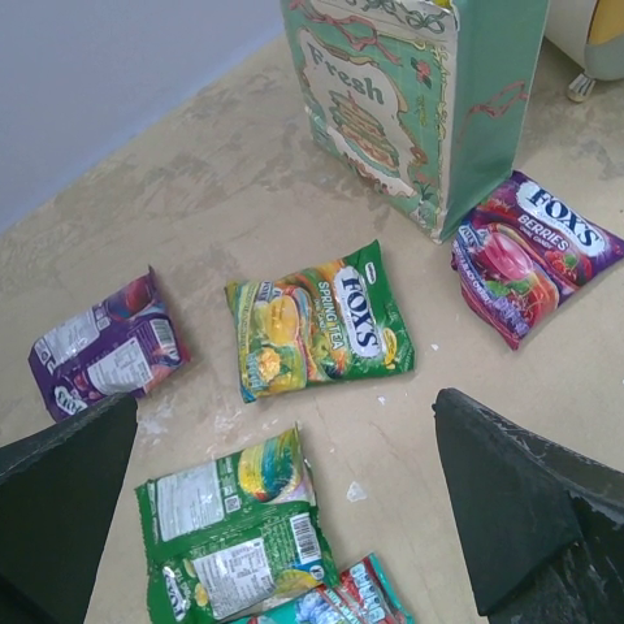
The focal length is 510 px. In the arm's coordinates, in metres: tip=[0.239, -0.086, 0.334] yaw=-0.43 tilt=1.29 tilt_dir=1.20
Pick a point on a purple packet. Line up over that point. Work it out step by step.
Purple packet: at (118, 347)
Going straight down, the gripper lands at: (366, 507)
Offset right in the image ≈ -0.235 m
Offset up in the image ≈ 0.150 m
Image right, in the arm's axes = (cos(yaw), sin(yaw)) = (cos(-0.43), sin(-0.43)) = (0.909, -0.417)
Image up, in the arm's axes = (-sin(yaw), cos(yaw)) = (0.417, 0.909)
Move = offset right · image right + offset up · image up = -0.235 · (0.909, -0.417) + 0.150 · (0.417, 0.909) = (-0.151, 0.234) m
Goal = tip + move = (0.239, -0.086) + (-0.151, 0.234) = (0.088, 0.148) m
Distance to move = √((-0.151)² + 0.234²) = 0.278 m
Already lined up (within 0.02 m)? 0.278 ≥ 0.02, so no
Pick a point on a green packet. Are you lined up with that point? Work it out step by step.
Green packet: at (234, 542)
Going straight down, the gripper lands at: (366, 507)
Offset right in the image ≈ -0.105 m
Offset up in the image ≈ -0.028 m
Image right, in the arm's axes = (cos(yaw), sin(yaw)) = (cos(-0.43), sin(-0.43)) = (0.909, -0.417)
Image up, in the arm's axes = (-sin(yaw), cos(yaw)) = (0.417, 0.909)
Move = offset right · image right + offset up · image up = -0.105 · (0.909, -0.417) + (-0.028) · (0.417, 0.909) = (-0.107, 0.018) m
Goal = tip + move = (0.239, -0.086) + (-0.107, 0.018) = (0.132, -0.068) m
Distance to move = √((-0.107)² + 0.018²) = 0.109 m
Lined up (within 0.02 m)? 0.109 ≥ 0.02, so no
